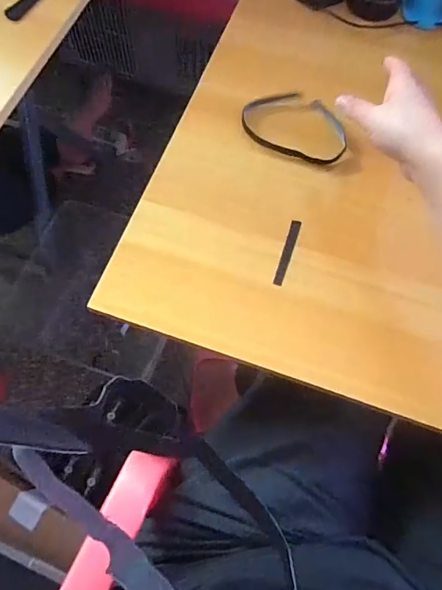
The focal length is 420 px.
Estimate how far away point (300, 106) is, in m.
0.466
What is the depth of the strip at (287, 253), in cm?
39.8
